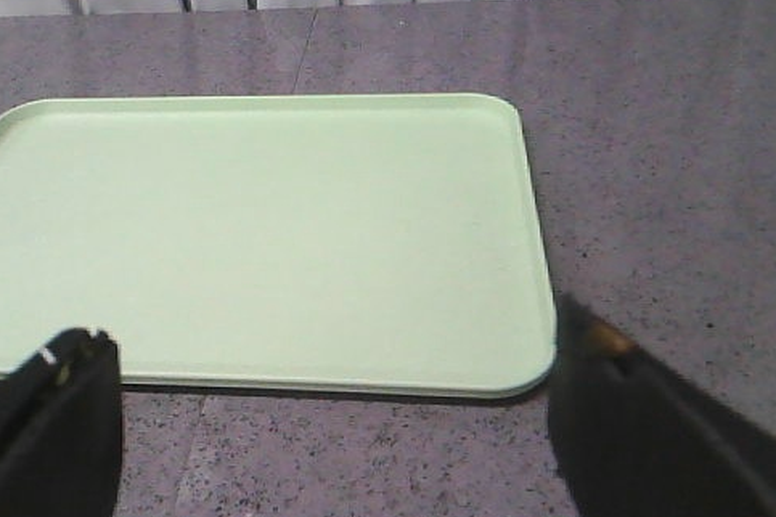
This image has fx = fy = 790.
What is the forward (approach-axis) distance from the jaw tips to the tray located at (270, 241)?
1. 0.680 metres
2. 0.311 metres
2. 0.311 metres
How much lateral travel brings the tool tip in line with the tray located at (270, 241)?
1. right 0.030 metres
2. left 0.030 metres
2. left 0.030 metres
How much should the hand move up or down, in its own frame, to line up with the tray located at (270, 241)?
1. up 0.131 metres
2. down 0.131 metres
2. down 0.131 metres
